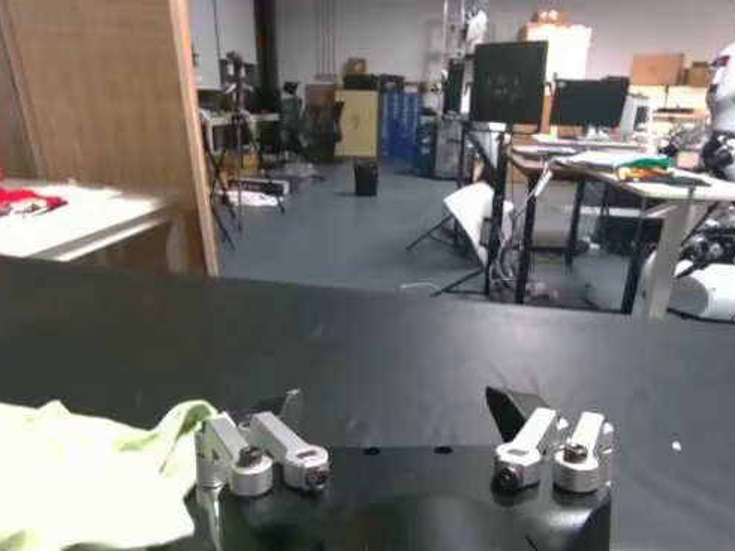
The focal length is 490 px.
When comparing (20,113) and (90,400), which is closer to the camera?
(90,400)

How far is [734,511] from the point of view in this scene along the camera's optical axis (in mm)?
300

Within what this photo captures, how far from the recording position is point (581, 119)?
364.0 centimetres

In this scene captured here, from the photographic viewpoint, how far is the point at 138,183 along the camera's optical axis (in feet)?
5.048

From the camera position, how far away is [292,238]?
374.7 cm

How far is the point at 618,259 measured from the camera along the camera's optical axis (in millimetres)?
3326

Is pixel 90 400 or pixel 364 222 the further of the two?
pixel 364 222

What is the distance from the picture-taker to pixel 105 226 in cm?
99.2

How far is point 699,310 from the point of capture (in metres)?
2.353

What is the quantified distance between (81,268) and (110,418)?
15.26 inches

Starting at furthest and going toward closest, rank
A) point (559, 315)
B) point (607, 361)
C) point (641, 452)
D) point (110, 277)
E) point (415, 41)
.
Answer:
point (415, 41), point (110, 277), point (559, 315), point (607, 361), point (641, 452)

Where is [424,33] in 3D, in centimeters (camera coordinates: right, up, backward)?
(83.0, 352.2, -721.9)

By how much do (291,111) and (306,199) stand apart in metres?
2.129

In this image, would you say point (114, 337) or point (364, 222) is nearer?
point (114, 337)

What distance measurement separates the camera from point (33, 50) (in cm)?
138.5

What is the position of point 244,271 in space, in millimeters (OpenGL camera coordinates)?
(-756, 21, -3049)

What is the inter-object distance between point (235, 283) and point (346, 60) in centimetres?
752.4

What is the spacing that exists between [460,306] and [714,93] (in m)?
2.404

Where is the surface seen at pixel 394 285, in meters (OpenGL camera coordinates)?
(0.156, -0.058, -2.871)

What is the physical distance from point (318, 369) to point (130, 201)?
2.960 ft

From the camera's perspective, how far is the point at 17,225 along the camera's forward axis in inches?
36.50

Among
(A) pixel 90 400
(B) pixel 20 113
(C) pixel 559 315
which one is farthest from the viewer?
(B) pixel 20 113

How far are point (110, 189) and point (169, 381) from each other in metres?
0.949
